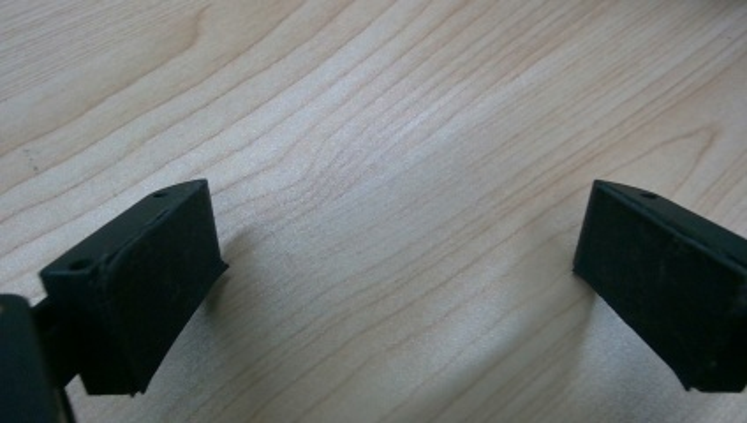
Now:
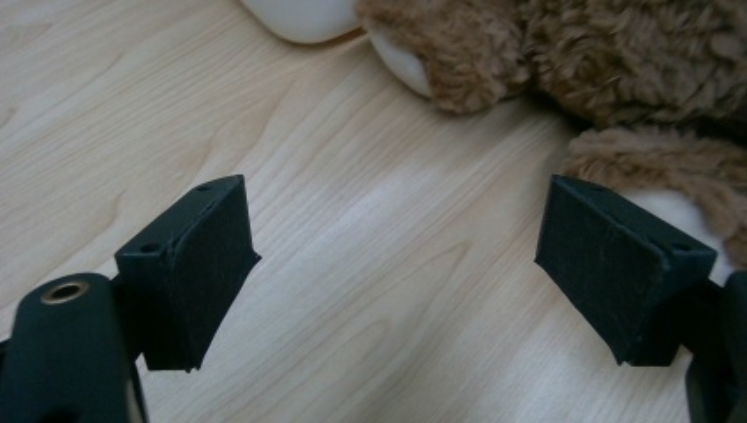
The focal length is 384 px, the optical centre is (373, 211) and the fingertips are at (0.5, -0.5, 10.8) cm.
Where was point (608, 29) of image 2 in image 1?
out of view
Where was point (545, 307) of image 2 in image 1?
out of view
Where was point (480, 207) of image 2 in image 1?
[728, 82]
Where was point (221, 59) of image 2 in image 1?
out of view
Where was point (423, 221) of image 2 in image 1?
[645, 91]
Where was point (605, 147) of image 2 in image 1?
out of view
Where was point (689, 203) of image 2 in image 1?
out of view
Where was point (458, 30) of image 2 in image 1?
out of view
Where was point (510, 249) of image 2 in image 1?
out of view
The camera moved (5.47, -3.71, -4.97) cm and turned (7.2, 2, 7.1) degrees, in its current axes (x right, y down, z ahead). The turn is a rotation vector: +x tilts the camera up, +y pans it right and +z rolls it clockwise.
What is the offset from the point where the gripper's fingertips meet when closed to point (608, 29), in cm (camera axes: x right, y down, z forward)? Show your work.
In image 1: out of view, so can't triangulate
Estimated depth ≈ 13.9 cm
Right of the camera = (x − centre x) × depth ÷ focal length = (608 − 373) × 13.9 ÷ 384 = 8.5 cm
Down from the camera = (y − centre y) × depth ÷ focal length = (29 − 211) × 13.9 ÷ 384 = -6.6 cm
From the fingertips = (right, down, depth) − fingertips = (8.5, -6.6, 13.9) − (0.5, -0.5, 10.8) = (8.0, -6.1, 3.1) cm
Is that point where the fingertips would close? no
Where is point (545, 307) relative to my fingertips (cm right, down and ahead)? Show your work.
In image 1: out of view, so can't triangulate
Estimated depth ≈ 15.7 cm
Right of the camera = (x − centre x) × depth ÷ focal length = (545 − 373) × 15.7 ÷ 384 = 7.0 cm
Down from the camera = (y − centre y) × depth ÷ focal length = (307 − 211) × 15.7 ÷ 384 = 3.9 cm
From the fingertips = (right, down, depth) − fingertips = (7.0, 3.9, 15.7) − (0.5, -0.5, 10.8) = (6.5, 4.4, 4.9) cm
Is that point where the fingertips would close? no
